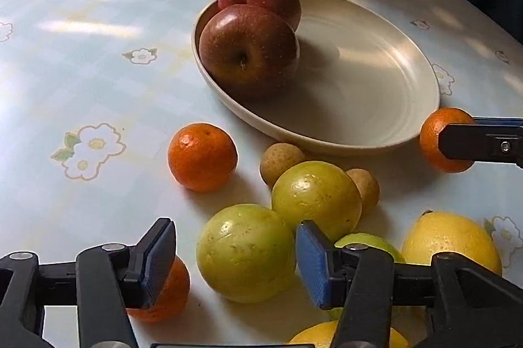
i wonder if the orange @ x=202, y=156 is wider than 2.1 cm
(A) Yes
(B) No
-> A
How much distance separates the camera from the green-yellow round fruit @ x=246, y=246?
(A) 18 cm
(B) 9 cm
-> A
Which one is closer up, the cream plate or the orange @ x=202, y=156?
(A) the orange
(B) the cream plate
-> A
